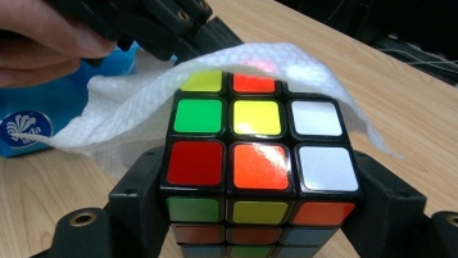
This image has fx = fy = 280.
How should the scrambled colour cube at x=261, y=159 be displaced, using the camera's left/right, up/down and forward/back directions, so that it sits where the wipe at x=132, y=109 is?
Left 1.7 inches / up 0.7 inches / forward 1.2 inches.
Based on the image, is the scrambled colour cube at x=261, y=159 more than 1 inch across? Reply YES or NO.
YES.
